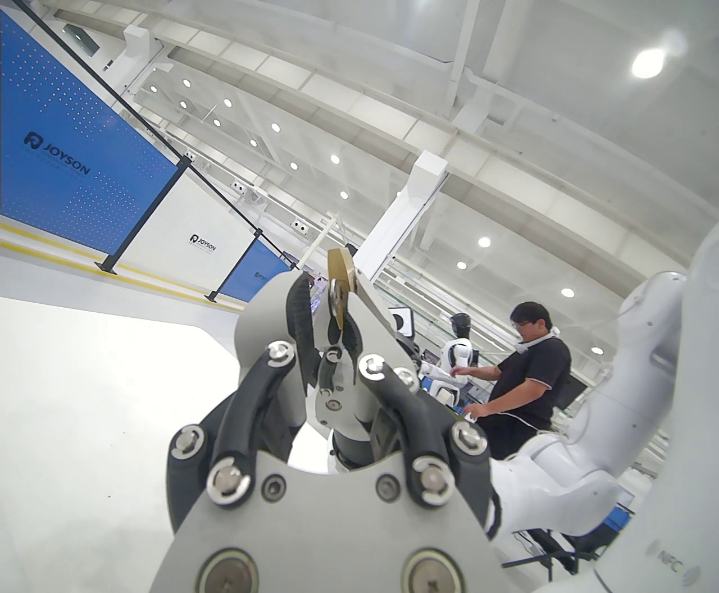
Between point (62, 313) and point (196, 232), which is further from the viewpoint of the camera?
point (196, 232)

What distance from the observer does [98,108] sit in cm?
149.2

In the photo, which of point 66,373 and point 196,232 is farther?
point 196,232

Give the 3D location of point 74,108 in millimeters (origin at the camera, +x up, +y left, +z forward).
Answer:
(1113, 1544, 1394)

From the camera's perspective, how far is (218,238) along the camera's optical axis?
117.89 inches

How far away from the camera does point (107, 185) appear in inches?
70.46

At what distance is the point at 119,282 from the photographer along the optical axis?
205.1 cm

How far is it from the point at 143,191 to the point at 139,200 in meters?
0.075

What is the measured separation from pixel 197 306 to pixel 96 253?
1009mm

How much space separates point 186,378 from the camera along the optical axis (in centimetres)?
47.7

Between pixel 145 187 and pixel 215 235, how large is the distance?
927 mm

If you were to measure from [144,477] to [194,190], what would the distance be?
2.699 metres

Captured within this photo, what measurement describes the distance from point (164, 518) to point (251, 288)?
4.110 m

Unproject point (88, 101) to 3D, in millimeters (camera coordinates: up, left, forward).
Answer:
(1174, 1492, 1430)

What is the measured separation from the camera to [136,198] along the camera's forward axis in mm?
2024

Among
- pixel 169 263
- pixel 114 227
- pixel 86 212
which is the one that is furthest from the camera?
pixel 169 263

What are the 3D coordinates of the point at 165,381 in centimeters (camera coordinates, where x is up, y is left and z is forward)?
(-13.3, 28.6, 43.0)

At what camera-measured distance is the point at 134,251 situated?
2266 millimetres

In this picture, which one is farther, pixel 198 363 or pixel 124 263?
pixel 124 263

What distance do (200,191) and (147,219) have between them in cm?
53.2

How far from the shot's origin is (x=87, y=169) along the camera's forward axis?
5.373 feet

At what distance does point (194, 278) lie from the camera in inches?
120.05

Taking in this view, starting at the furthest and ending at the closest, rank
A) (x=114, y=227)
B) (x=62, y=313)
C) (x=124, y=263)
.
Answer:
(x=124, y=263)
(x=114, y=227)
(x=62, y=313)
